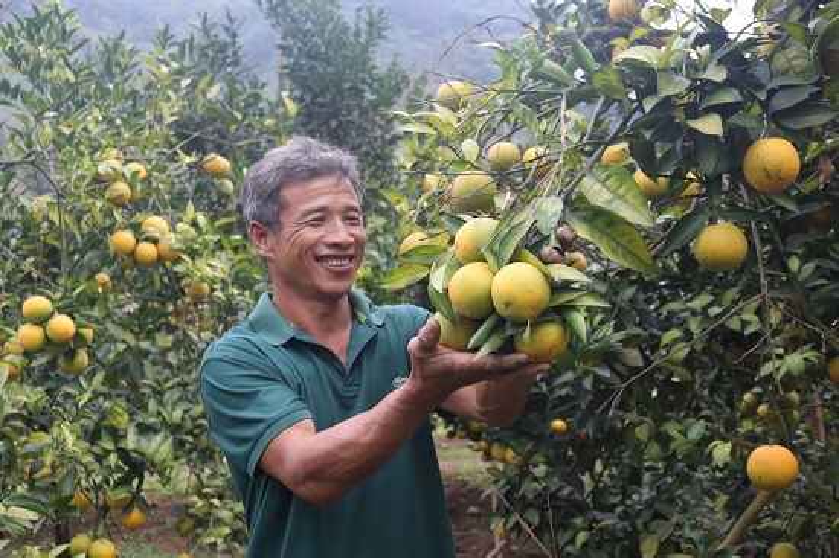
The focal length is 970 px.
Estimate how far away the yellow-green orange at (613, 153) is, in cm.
206.6
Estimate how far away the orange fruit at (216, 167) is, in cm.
443.8
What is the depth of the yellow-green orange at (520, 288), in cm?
124.3
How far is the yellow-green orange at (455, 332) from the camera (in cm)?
141.7
